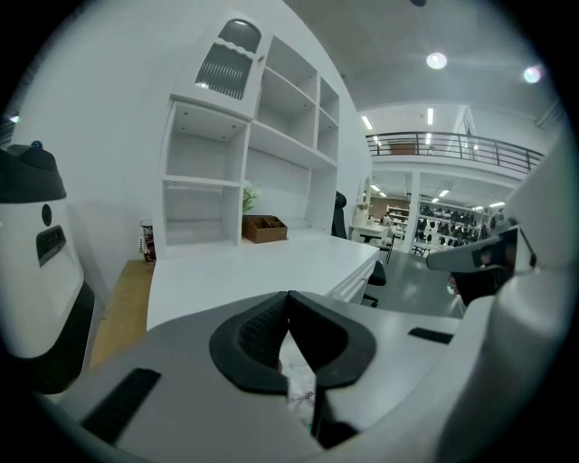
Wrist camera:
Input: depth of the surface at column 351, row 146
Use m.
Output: 1.500m
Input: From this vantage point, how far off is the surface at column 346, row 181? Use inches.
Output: 60.1in
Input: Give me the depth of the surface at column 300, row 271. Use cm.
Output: 38.4cm
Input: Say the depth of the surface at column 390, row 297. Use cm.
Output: 131.2cm
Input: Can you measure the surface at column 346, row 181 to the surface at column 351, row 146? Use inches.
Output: 19.2in
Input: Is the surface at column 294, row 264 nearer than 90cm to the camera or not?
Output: yes
